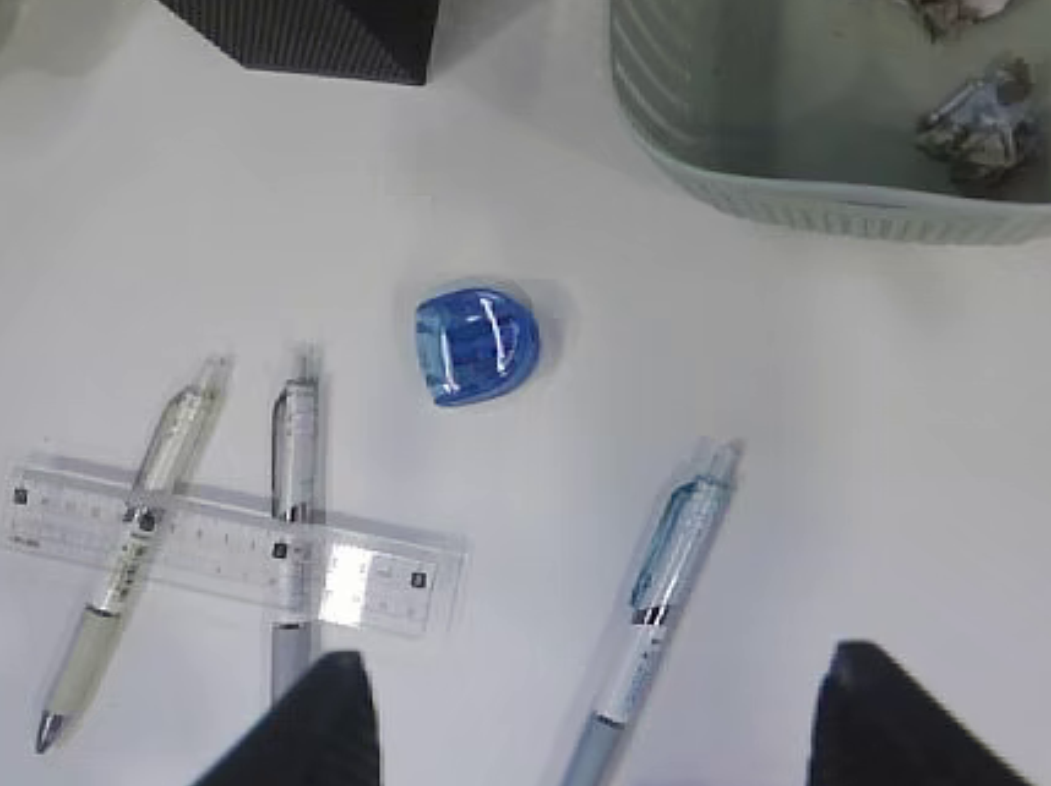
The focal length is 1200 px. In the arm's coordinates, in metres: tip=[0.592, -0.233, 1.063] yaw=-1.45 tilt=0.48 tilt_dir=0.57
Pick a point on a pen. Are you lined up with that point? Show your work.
Pen: at (694, 512)
Going straight down, the gripper lands at: (757, 506)
Offset right in the picture ≈ -0.020 m
Offset up in the picture ≈ -0.002 m
Picture right, in the arm's axes = (cos(yaw), sin(yaw)) = (cos(-1.45), sin(-1.45)) = (0.121, -0.993)
Picture up, in the arm's axes = (-sin(yaw), cos(yaw)) = (0.993, 0.121)
Move = offset right · picture right + offset up · picture up = -0.020 · (0.121, -0.993) + (-0.002) · (0.993, 0.121) = (-0.004, 0.020) m
Target = tip + move = (0.592, -0.233) + (-0.004, 0.020) = (0.588, -0.213) m
Distance to move = √((-0.004)² + 0.020²) = 0.02040 m
Lined up (within 0.02 m)? 0.02040 ≥ 0.02, so no
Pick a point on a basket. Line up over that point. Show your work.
Basket: at (775, 84)
Going straight down, the gripper lands at: (757, 506)
Offset right in the picture ≈ 0.006 m
Offset up in the picture ≈ 0.139 m
Picture right, in the arm's axes = (cos(yaw), sin(yaw)) = (cos(-1.45), sin(-1.45)) = (0.121, -0.993)
Picture up, in the arm's axes = (-sin(yaw), cos(yaw)) = (0.993, 0.121)
Move = offset right · picture right + offset up · picture up = 0.006 · (0.121, -0.993) + 0.139 · (0.993, 0.121) = (0.139, 0.011) m
Target = tip + move = (0.592, -0.233) + (0.139, 0.011) = (0.731, -0.222) m
Distance to move = √(0.139² + 0.011²) = 0.139 m
Lined up before the move (within 0.02 m)? 0.139 ≥ 0.02, so no
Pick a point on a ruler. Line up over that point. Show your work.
Ruler: at (383, 579)
Going straight down, the gripper lands at: (757, 506)
Offset right in the picture ≈ -0.128 m
Offset up in the picture ≈ -0.025 m
Picture right, in the arm's axes = (cos(yaw), sin(yaw)) = (cos(-1.45), sin(-1.45)) = (0.121, -0.993)
Picture up, in the arm's axes = (-sin(yaw), cos(yaw)) = (0.993, 0.121)
Move = offset right · picture right + offset up · picture up = -0.128 · (0.121, -0.993) + (-0.025) · (0.993, 0.121) = (-0.040, 0.124) m
Target = tip + move = (0.592, -0.233) + (-0.040, 0.124) = (0.552, -0.109) m
Distance to move = √((-0.040)² + 0.124²) = 0.130 m
Lined up before the move (within 0.02 m)? 0.130 ≥ 0.02, so no
